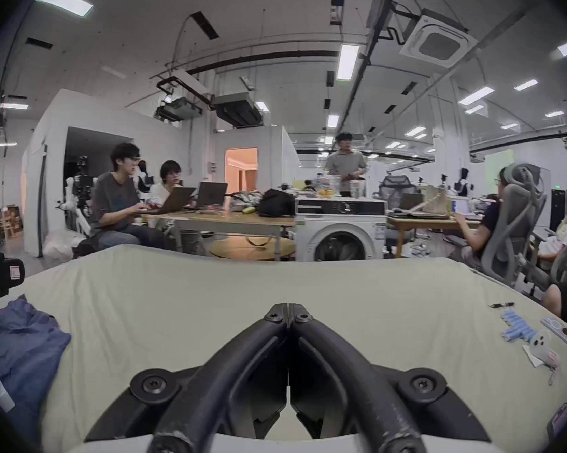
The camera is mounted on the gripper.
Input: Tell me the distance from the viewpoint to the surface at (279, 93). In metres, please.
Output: 6.37 m
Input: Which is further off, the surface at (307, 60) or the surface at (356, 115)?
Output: the surface at (356, 115)
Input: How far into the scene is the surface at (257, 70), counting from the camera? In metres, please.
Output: 4.92 m
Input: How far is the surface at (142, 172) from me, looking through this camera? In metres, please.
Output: 2.98 m
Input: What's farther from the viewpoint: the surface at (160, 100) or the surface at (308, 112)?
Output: the surface at (308, 112)
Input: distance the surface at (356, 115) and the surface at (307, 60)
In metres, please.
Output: 3.71 m
